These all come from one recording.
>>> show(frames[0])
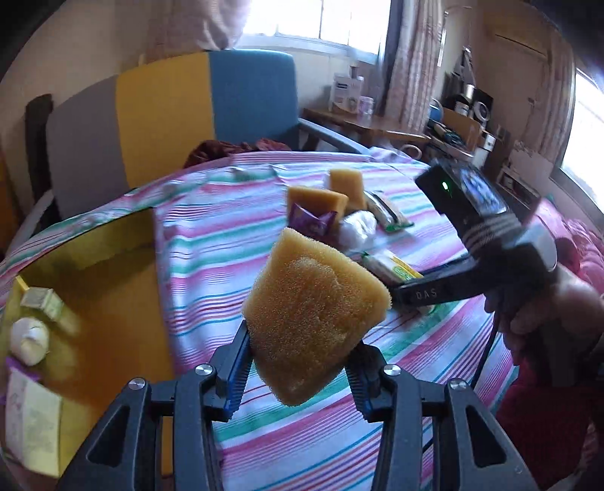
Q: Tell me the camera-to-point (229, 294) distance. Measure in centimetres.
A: 23.2 centimeters
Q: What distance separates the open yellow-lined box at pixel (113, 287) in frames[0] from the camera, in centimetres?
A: 21.5 centimeters
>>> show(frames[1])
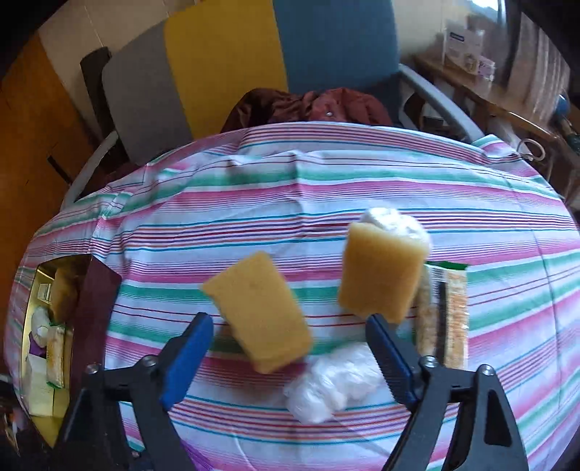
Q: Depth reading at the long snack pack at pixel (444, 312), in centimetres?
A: 13.6 centimeters
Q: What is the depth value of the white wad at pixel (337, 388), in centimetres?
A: 11.7 centimeters
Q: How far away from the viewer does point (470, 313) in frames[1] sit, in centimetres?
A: 14.9 centimeters
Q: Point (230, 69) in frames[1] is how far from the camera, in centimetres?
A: 50.9 centimeters
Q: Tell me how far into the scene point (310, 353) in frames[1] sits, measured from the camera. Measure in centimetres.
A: 16.3 centimeters
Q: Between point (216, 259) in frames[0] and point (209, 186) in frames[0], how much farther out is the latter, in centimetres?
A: 8.8 centimeters
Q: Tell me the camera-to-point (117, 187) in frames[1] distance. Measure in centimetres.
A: 35.9 centimeters
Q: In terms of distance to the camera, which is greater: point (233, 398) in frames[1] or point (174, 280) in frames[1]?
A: point (174, 280) in frames[1]
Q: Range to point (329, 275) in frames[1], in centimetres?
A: 19.1 centimeters
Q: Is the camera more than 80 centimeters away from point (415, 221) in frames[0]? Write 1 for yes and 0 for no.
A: 0
